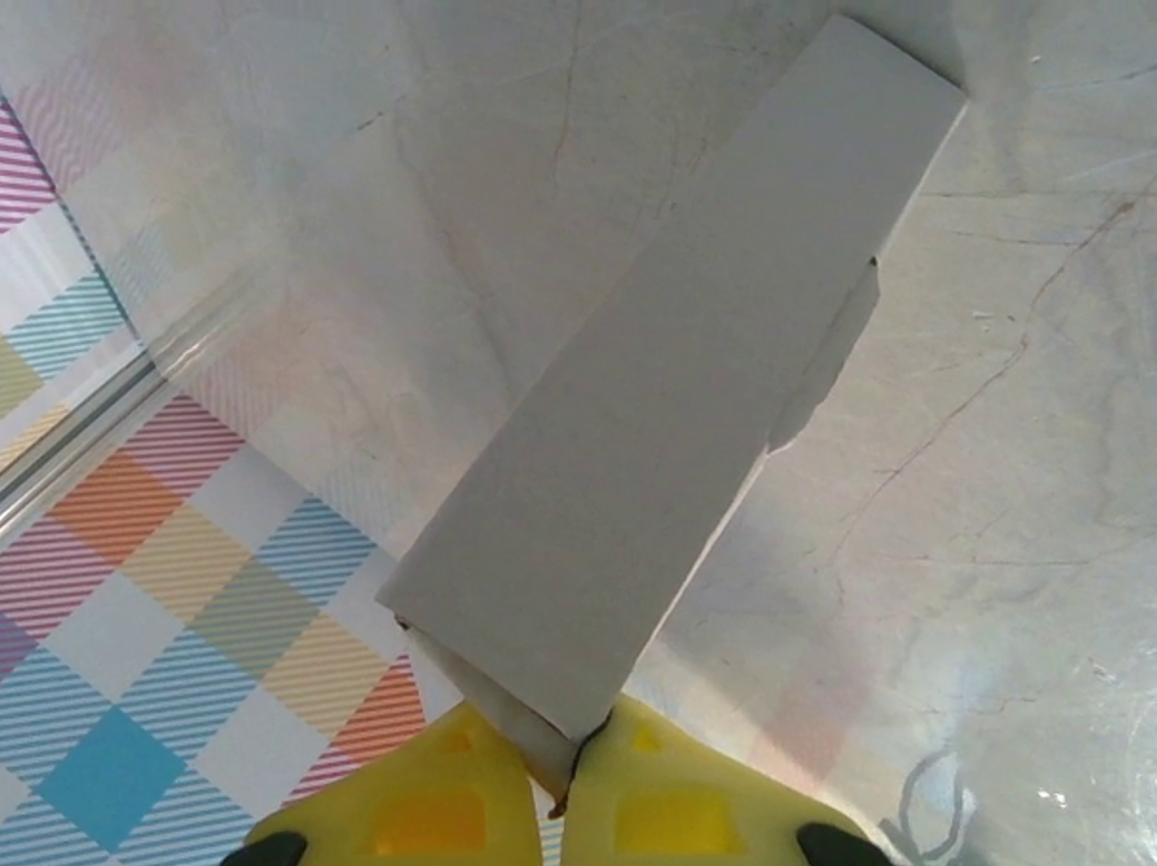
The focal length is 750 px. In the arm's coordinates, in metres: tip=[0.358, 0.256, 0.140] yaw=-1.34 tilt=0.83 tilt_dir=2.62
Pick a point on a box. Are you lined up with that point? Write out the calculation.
Box: at (679, 423)
Going straight down, the gripper lands at: (936, 185)
Gap right in the image ≈ -0.007 m
Gap up in the image ≈ 0.018 m (as if seen from straight overhead; perspective puts the point's pixel below the landing spot)
Image right, in the arm's axes = (cos(yaw), sin(yaw)) = (cos(-1.34), sin(-1.34)) = (0.229, -0.973)
Image up, in the arm's axes = (-sin(yaw), cos(yaw)) = (0.973, 0.229)
Move = gap right · image right + gap up · image up = -0.007 · (0.229, -0.973) + 0.018 · (0.973, 0.229) = (0.016, 0.011) m
Target = tip + move = (0.358, 0.256) + (0.016, 0.011) = (0.374, 0.267) m
Length of the move = √(0.016² + 0.011²) = 0.019 m
Lined up (within 0.02 m)? 0.019 < 0.02, so yes
